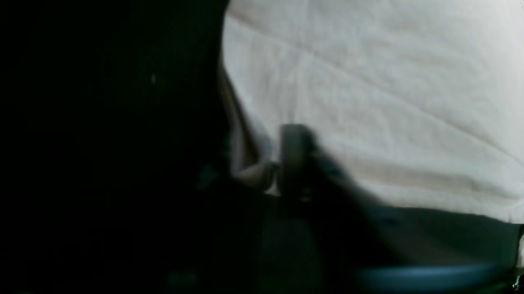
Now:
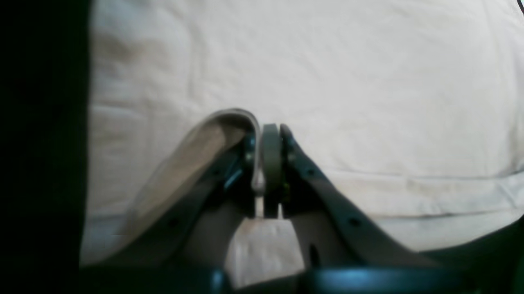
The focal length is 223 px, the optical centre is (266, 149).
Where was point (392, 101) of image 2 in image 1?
out of view
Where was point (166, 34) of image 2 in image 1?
out of view
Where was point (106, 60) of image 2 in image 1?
out of view
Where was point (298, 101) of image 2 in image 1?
out of view
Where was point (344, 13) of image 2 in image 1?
out of view
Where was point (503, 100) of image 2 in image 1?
out of view
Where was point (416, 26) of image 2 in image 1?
out of view
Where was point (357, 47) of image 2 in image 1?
out of view
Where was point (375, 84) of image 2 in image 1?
out of view
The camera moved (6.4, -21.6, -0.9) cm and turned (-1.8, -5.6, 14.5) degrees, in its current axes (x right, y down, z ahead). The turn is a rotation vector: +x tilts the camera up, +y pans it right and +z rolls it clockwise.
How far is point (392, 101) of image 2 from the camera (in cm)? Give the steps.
Same point in image 1: out of view, so can't triangulate
Depth ≈ 22.3 cm
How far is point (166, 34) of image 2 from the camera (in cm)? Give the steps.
Same point in image 1: out of view, so can't triangulate
Depth ≈ 16.6 cm
